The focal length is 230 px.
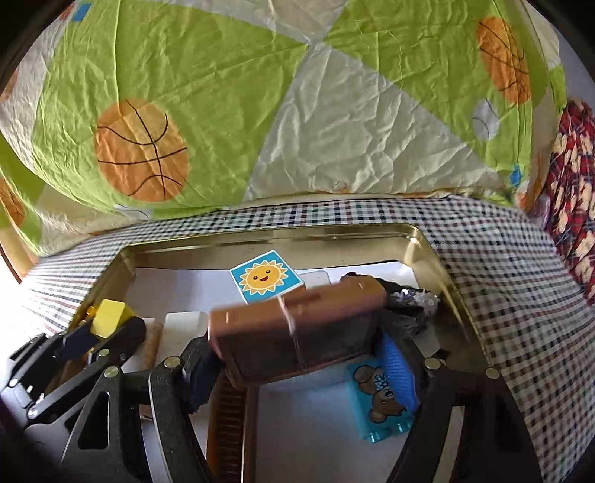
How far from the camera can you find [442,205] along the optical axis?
0.886 feet

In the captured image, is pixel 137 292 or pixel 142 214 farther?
pixel 142 214

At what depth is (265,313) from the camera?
3.26 inches

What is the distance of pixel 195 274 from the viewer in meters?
0.21

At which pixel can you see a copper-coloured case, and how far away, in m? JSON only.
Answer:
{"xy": [298, 327], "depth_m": 0.081}

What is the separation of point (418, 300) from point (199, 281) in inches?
7.24

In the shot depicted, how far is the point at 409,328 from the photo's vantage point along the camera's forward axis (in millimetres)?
113

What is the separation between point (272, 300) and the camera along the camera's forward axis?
0.288 feet

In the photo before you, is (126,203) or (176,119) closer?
(176,119)

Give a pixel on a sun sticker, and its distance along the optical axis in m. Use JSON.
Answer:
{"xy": [265, 277], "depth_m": 0.124}

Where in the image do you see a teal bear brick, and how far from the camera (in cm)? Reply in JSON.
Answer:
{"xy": [383, 401], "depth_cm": 8.4}

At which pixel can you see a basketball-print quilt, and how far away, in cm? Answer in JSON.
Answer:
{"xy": [298, 112], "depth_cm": 21.6}

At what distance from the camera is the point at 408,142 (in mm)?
238

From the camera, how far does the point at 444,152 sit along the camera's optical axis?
0.24 m

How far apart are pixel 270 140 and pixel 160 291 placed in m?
0.20

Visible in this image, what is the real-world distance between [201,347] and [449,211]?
1.037ft

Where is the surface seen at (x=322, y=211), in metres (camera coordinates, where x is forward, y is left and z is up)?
(0.288, -0.028, 0.057)

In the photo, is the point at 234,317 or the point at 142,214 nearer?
the point at 234,317

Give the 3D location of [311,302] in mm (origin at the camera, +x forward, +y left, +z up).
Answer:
(86, -4, -18)

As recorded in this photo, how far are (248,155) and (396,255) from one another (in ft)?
0.64

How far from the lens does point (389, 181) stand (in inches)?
10.75
